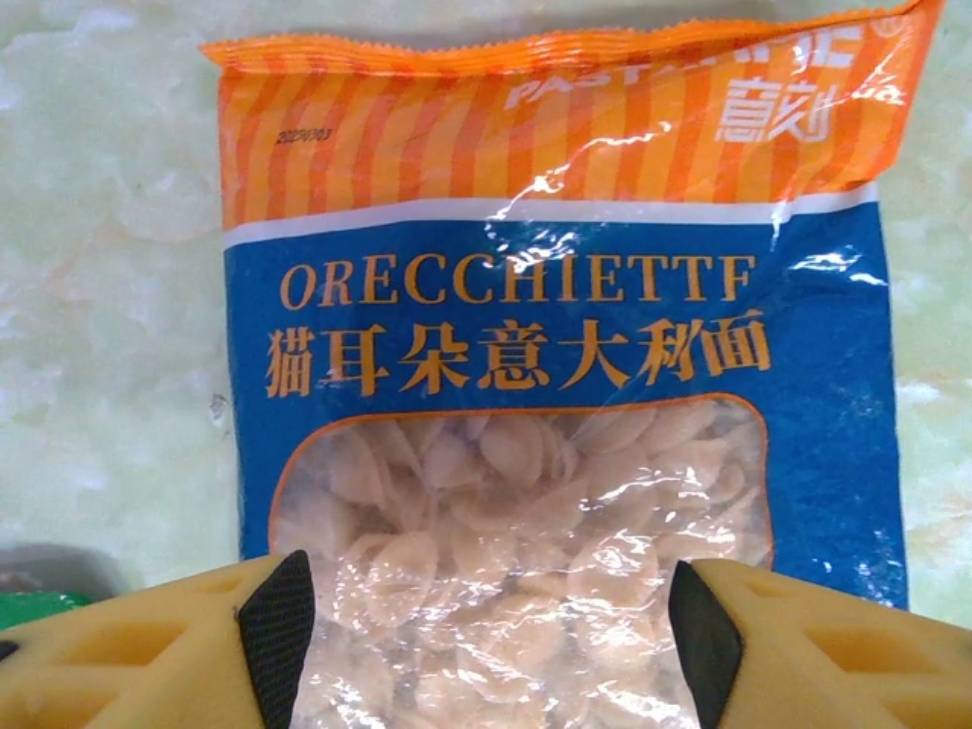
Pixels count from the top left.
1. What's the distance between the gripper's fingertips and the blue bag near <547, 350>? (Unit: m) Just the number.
0.058
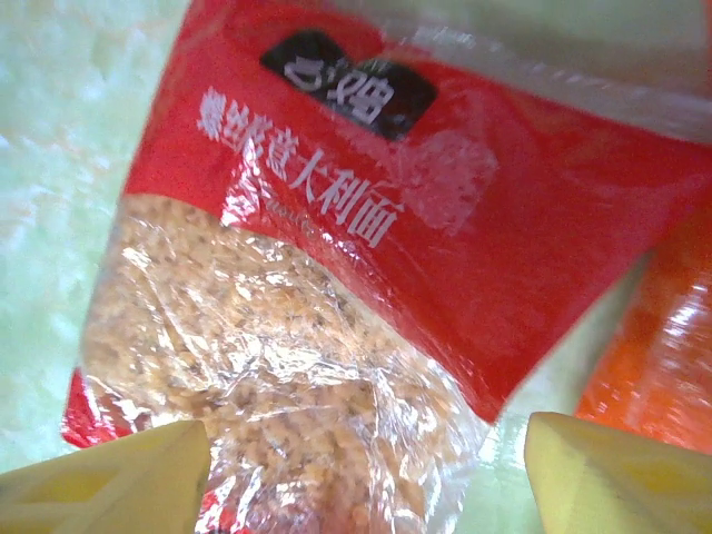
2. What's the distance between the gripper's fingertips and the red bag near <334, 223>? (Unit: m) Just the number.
0.056
